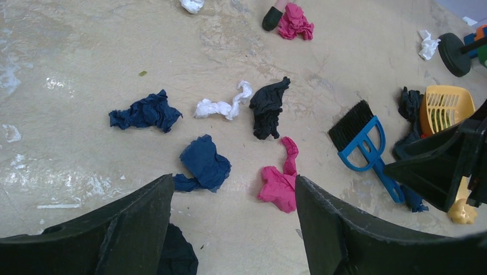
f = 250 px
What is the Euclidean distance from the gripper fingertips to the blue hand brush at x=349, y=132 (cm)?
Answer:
25.2 cm, roughly.
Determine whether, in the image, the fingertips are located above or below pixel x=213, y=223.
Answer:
In the image, the fingertips are above pixel x=213, y=223.
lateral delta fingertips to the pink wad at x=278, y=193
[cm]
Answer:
Estimate: 4.0 cm to the right.
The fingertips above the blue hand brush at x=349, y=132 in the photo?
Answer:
No.
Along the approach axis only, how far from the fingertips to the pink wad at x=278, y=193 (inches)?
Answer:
About 1.9 in.
